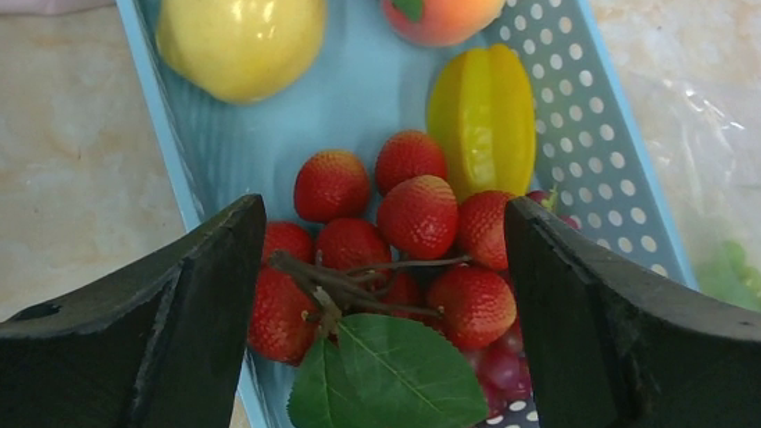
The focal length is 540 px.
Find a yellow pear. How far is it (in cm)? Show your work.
Position in the image: (240, 29)
Edges: (159, 18), (325, 9)
Apparent span = sqrt((325 - 159)^2 + (18 - 9)^2) = 166 px
Actual span: about 7.3 cm
Distance = focal length * actual span / apparent span = 540 * 7.3 / 166 = 23.7 cm
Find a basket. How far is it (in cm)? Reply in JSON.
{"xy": [364, 91], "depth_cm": 31.2}
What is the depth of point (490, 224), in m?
0.24
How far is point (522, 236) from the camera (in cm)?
13.0
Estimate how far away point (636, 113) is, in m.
0.37
